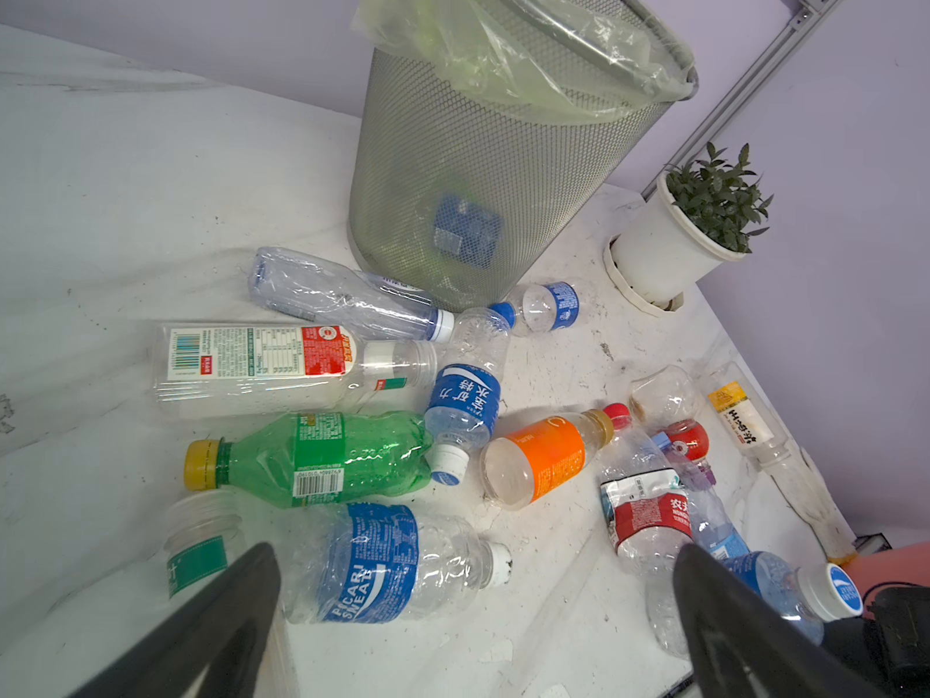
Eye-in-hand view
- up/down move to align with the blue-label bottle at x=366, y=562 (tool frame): 13.6 cm down
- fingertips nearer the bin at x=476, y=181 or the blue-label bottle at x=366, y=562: the blue-label bottle
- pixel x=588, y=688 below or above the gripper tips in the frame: below
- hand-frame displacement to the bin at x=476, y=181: 0.2 cm right, 5.6 cm up, 26.6 cm forward
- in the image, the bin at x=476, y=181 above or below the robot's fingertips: above
